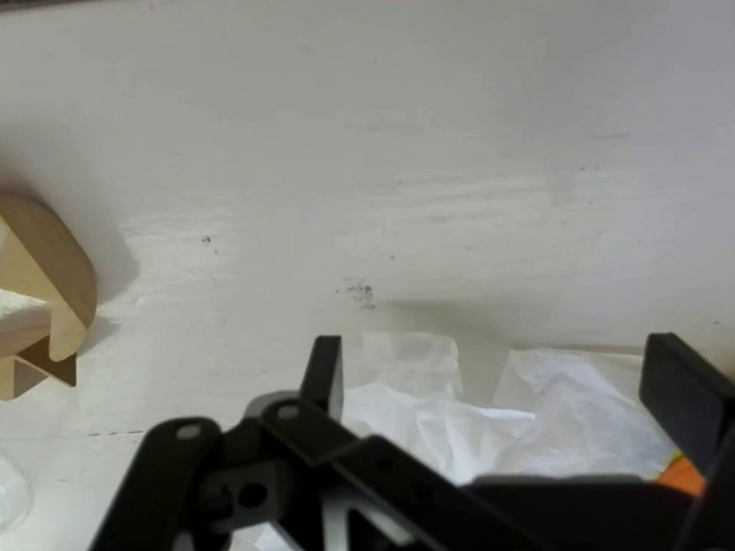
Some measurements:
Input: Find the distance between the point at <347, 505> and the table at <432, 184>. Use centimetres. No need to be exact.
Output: ~13cm
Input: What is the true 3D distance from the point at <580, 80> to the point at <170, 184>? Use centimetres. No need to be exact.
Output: ~14cm
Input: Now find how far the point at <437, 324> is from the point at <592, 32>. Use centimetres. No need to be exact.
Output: ~12cm
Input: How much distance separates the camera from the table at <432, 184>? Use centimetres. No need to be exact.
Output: ~20cm
